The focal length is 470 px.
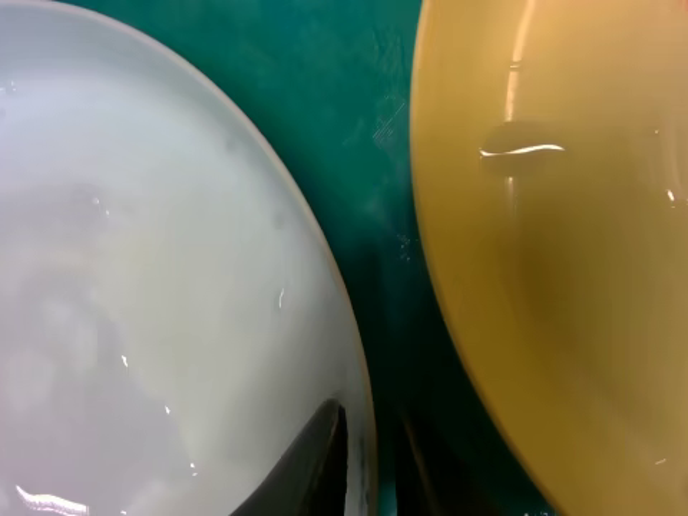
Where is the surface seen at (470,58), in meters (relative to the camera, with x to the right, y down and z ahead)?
(0.024, -0.038, 0.087)

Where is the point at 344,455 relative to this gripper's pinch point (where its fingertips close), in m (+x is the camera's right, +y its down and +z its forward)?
(-0.005, 0.001, -0.012)

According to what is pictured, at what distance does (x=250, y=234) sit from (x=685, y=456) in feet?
0.32

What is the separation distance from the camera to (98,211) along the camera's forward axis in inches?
4.64

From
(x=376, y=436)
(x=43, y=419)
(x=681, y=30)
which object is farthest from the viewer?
(x=43, y=419)

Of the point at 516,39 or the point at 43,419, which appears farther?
the point at 43,419

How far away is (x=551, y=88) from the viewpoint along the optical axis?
0.08m

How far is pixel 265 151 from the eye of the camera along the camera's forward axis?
10.5cm

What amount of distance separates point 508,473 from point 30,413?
0.396 feet

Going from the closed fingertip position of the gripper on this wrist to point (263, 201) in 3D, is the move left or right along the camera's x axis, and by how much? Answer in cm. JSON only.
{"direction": "left", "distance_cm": 2.3}

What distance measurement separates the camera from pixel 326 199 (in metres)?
0.10

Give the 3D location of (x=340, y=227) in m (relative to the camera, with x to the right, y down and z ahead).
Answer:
(-0.001, -0.007, 0.103)

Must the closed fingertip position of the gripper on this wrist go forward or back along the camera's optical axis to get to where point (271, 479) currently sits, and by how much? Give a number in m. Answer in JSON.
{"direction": "back", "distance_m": 0.031}

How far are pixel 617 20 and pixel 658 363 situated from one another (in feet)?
0.21

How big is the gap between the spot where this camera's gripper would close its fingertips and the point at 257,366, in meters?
0.03

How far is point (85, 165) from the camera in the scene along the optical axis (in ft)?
0.39

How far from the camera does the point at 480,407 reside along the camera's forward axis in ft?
0.31

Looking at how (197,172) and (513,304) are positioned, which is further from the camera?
(197,172)

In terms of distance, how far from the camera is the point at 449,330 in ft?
0.31

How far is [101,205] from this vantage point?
118 mm

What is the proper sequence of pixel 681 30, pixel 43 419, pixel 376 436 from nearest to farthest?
pixel 681 30 < pixel 376 436 < pixel 43 419

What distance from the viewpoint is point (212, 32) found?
0.11 m

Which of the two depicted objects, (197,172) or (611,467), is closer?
(611,467)

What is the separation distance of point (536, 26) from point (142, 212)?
0.312 ft

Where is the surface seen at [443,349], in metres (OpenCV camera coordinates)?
(0.021, 0.019, 0.097)

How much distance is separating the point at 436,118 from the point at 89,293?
0.09 m

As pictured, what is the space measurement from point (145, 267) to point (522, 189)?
0.09m
